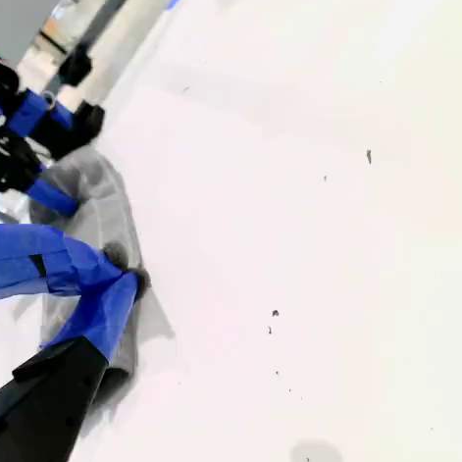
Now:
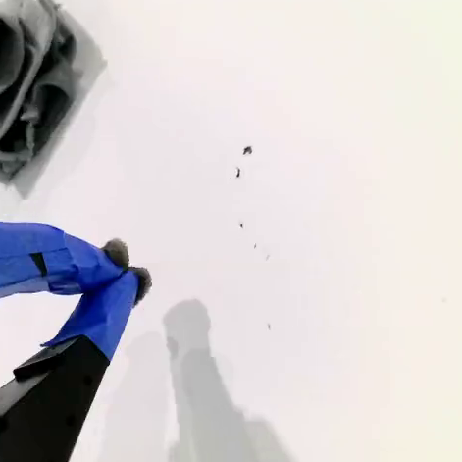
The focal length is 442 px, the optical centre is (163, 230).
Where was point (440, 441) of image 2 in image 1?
out of view
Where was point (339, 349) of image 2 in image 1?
out of view
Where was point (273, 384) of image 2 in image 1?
out of view
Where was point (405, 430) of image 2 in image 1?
out of view
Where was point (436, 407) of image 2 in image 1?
out of view
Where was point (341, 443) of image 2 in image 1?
out of view
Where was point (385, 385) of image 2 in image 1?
out of view
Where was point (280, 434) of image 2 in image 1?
out of view
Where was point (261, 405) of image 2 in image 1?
out of view
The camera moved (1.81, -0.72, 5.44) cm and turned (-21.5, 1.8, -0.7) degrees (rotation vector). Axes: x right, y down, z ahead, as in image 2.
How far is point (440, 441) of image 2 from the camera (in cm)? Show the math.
Same point in image 1: out of view, so can't triangulate
Estimated depth ≈ 8.8 cm
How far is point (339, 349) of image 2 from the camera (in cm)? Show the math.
Same point in image 1: out of view, so can't triangulate
Estimated depth ≈ 10.7 cm
